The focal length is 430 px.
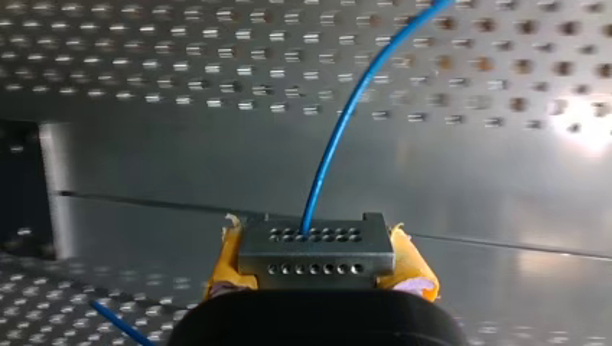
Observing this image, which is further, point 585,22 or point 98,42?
point 98,42

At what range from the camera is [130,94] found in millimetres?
272

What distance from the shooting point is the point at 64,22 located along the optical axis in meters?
0.268

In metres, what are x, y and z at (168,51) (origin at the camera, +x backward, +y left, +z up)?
(-0.261, 0.084, 0.080)

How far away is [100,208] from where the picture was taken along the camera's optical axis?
11.69 inches

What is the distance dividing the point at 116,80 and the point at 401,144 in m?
0.180

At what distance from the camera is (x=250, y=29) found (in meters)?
0.249

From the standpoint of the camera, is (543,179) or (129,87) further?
(129,87)

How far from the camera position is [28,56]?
0.914 feet

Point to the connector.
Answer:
(315,250)

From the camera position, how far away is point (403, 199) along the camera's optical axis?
0.257 metres

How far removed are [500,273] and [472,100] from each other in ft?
0.337

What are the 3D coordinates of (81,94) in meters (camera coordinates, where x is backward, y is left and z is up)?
(-0.278, 0.144, 0.058)

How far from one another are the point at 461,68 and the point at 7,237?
32.4 cm

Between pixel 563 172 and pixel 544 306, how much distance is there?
0.081 metres

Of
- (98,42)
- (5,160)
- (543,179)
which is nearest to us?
(543,179)

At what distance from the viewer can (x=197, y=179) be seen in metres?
0.278

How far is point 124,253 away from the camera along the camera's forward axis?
0.991 ft
